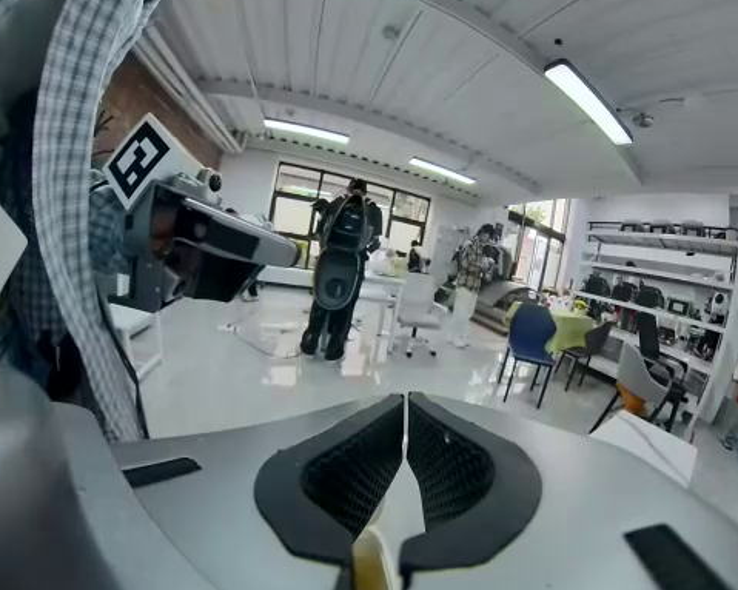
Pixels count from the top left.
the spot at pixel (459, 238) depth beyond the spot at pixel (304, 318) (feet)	5.7
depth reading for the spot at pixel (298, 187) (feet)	15.5
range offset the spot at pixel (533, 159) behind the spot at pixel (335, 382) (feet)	2.6
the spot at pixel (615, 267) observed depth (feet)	6.0
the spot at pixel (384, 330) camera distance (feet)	10.2
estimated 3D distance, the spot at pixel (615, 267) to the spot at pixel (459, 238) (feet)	10.8
